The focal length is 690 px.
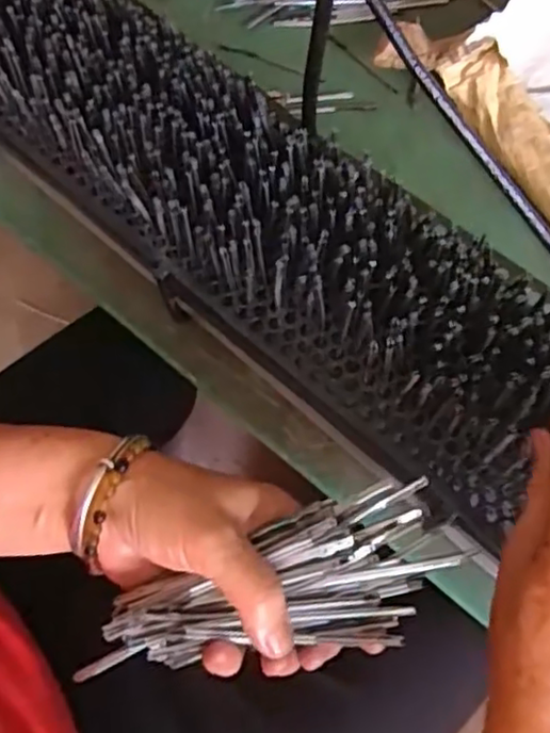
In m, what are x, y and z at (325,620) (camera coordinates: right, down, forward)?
(0.023, 0.109, 0.327)

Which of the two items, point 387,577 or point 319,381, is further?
point 319,381

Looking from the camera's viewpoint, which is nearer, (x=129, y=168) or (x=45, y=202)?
(x=129, y=168)

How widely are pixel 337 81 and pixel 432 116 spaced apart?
87mm

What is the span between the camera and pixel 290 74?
56.8 centimetres

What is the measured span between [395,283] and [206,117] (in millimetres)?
157

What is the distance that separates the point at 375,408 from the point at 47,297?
902 millimetres

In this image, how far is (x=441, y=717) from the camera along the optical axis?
48.0 centimetres

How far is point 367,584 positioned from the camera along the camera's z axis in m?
0.33

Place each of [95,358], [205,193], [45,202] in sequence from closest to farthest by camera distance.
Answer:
[205,193] → [45,202] → [95,358]

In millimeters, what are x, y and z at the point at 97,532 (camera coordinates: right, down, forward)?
(-79, 71, 329)

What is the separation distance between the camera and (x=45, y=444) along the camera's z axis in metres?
0.34

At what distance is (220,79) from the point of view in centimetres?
41.4

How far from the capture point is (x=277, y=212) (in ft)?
1.28

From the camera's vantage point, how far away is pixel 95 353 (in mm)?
620

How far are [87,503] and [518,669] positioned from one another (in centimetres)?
19.4

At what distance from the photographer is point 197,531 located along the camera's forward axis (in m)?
0.31

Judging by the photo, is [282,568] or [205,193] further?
[205,193]

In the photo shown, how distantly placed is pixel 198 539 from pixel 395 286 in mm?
163

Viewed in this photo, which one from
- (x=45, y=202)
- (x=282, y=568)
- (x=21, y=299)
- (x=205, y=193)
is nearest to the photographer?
(x=282, y=568)

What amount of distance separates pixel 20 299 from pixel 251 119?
0.87m

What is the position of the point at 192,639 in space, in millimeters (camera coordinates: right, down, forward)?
(-34, 112, 317)

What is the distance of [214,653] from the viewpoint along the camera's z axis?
1.033ft
